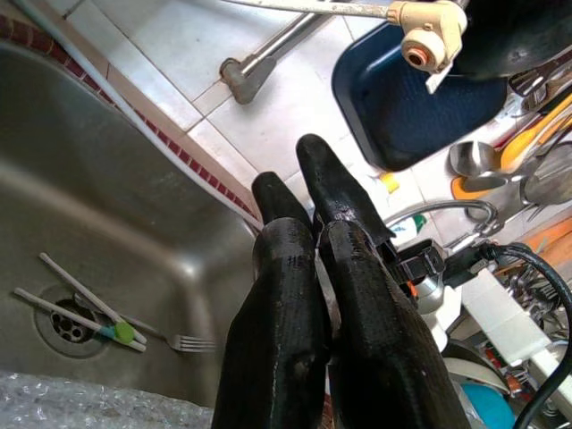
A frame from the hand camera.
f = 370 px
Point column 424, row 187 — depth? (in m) 0.746 m.
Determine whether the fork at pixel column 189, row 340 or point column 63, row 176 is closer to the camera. Point column 63, row 176.
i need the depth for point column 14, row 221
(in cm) 36.3 cm.
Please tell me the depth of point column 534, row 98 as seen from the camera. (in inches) 24.8 in.
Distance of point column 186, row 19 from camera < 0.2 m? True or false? False.
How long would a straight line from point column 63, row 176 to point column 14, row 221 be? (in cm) 6.7 cm.
